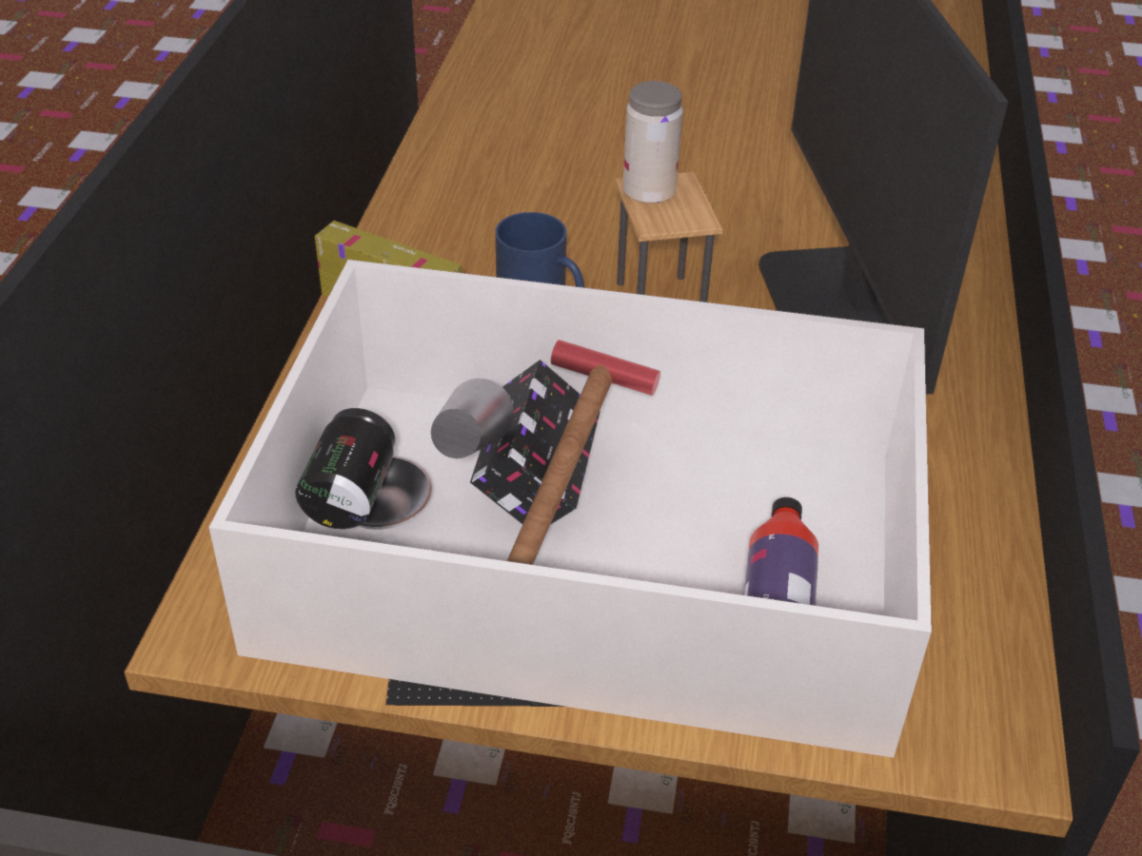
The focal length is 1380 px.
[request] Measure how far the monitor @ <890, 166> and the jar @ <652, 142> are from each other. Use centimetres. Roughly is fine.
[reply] 26
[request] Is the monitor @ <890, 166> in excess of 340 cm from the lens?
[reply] No
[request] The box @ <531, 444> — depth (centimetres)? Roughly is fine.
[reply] 136
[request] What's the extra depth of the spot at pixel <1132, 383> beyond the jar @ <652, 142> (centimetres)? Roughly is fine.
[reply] 152
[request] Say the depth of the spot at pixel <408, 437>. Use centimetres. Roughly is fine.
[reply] 150
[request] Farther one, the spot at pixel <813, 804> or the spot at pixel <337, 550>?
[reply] spot at pixel <813, 804>
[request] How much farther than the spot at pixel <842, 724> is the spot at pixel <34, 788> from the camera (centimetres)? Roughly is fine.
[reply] 42
